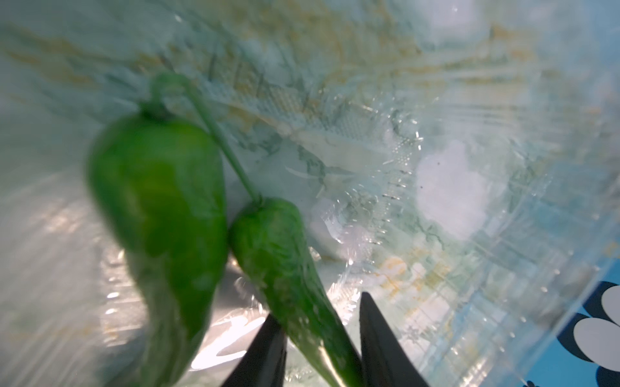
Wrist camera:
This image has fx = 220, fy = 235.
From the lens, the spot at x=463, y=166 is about 0.114 m away.
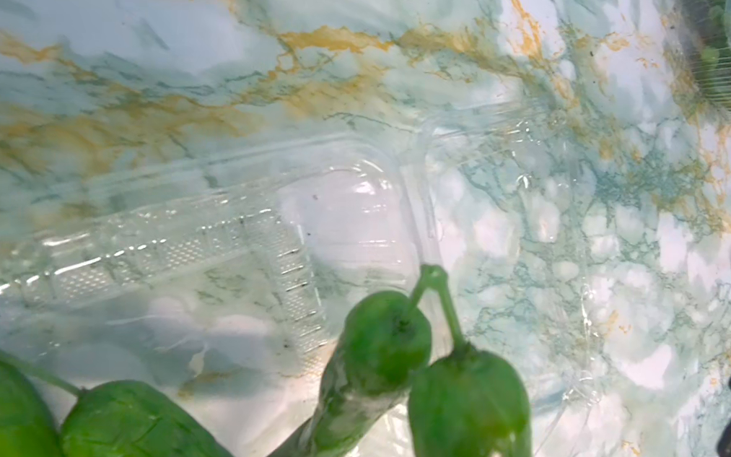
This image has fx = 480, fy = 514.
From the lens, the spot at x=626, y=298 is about 0.295 m away.
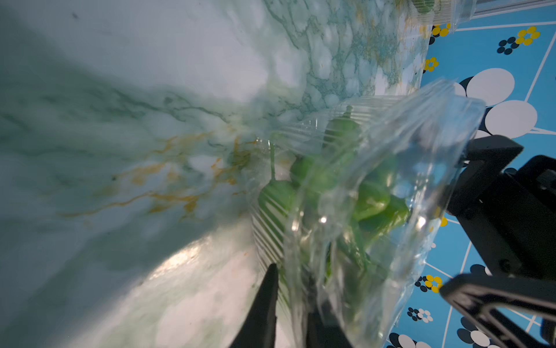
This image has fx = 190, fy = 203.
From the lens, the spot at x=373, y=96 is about 0.239 m away.
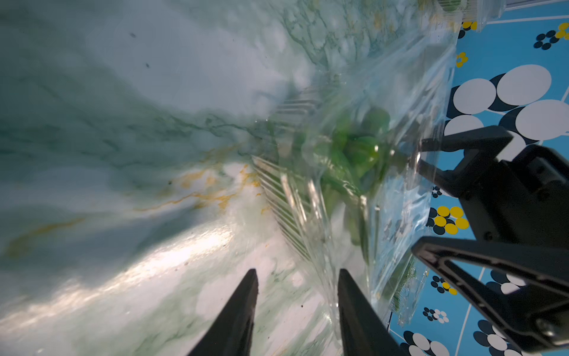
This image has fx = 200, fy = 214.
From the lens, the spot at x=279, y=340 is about 0.188 m away.
